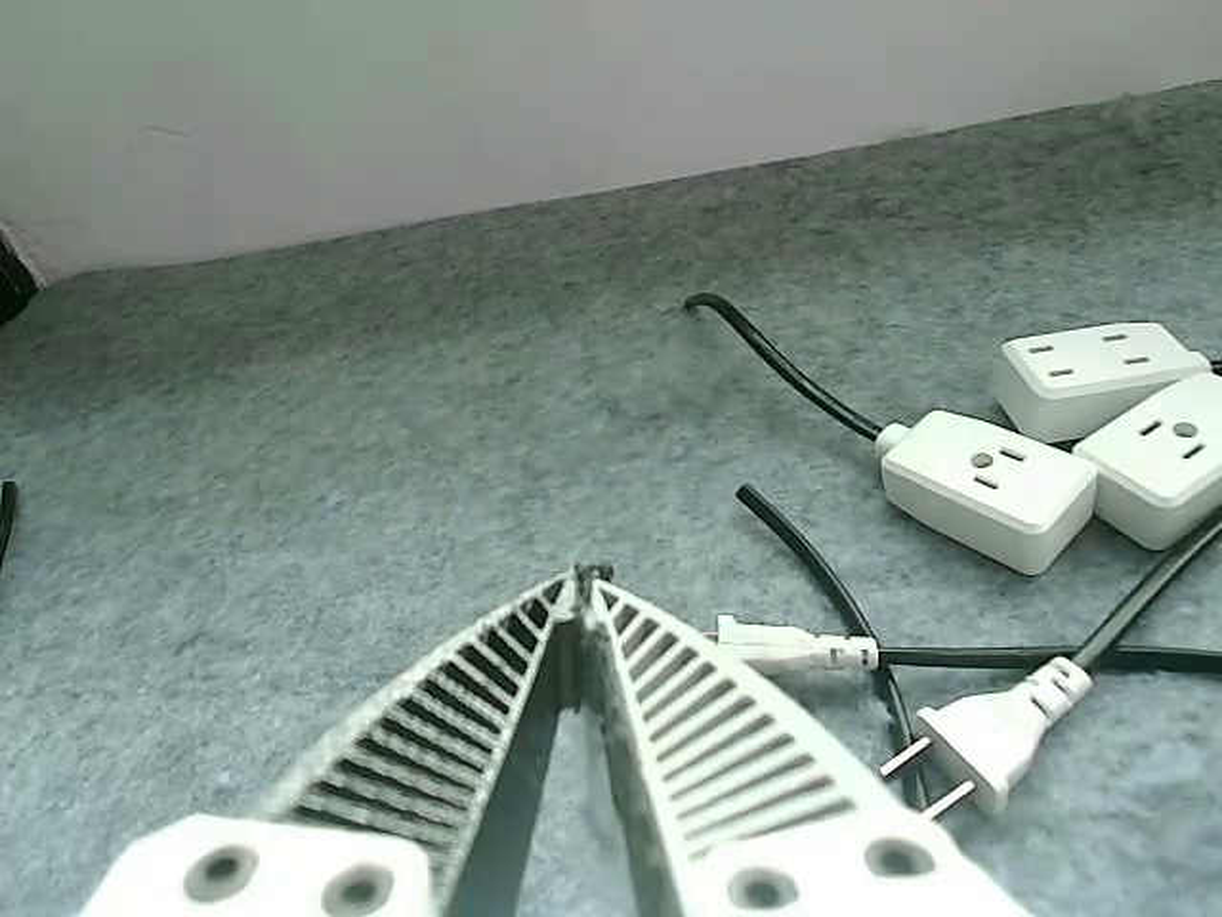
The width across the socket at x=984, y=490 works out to 3 centimetres.
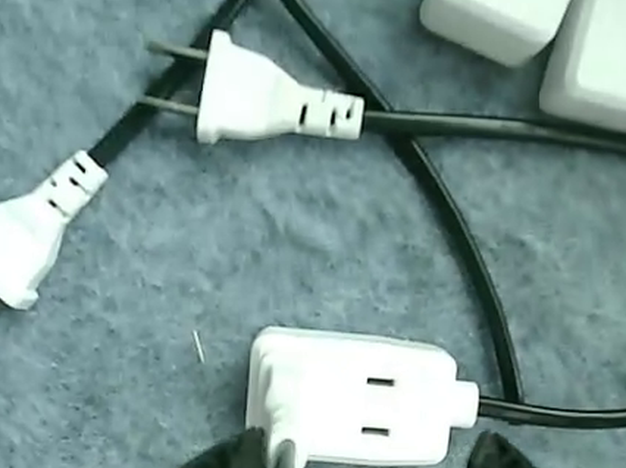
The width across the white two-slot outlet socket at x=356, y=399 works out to 3 centimetres.
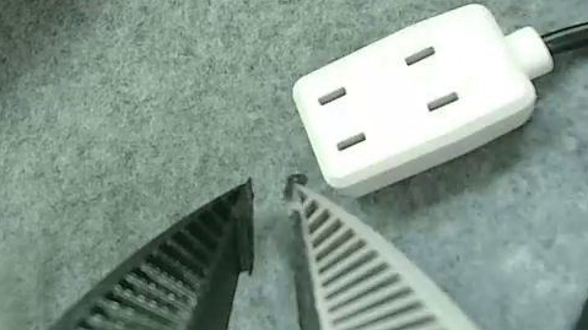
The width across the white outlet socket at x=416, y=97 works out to 3 centimetres.
